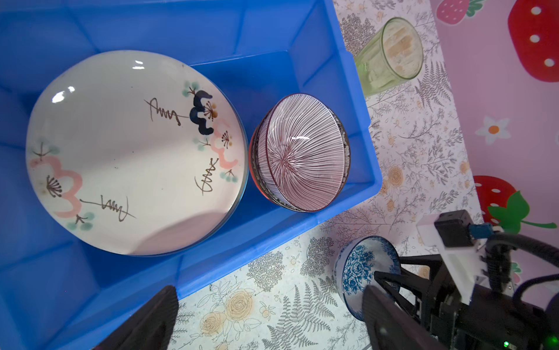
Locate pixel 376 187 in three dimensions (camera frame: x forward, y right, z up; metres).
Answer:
(0.255, 0.123, -0.016)

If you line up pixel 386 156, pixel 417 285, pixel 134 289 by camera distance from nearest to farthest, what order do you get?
pixel 134 289, pixel 417 285, pixel 386 156

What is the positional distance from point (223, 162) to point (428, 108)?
467mm

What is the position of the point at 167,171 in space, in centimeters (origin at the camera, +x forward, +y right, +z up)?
(22.1, -12.9, 0.4)

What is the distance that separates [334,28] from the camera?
24.4cm

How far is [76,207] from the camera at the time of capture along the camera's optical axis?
7.24 inches

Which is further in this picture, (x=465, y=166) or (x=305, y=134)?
(x=465, y=166)

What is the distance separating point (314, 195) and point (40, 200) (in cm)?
26.6

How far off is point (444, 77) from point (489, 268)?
1.387 feet

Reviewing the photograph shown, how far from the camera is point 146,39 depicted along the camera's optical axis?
0.202m

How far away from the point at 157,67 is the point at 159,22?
1.58 inches

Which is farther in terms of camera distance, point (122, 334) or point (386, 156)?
point (386, 156)

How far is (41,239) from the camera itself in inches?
6.46

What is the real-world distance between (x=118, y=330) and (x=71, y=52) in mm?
239

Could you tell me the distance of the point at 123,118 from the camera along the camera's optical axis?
0.208m

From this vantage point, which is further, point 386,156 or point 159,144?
point 386,156

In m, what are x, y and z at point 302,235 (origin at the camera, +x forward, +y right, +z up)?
(0.319, 0.036, -0.093)

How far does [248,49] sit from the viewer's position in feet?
0.925

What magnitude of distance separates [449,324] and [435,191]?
0.966 feet

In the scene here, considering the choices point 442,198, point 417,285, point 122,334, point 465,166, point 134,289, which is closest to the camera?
point 122,334

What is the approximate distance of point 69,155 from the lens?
0.611ft

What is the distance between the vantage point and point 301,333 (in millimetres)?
307

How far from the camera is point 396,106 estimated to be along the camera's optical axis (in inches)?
16.43
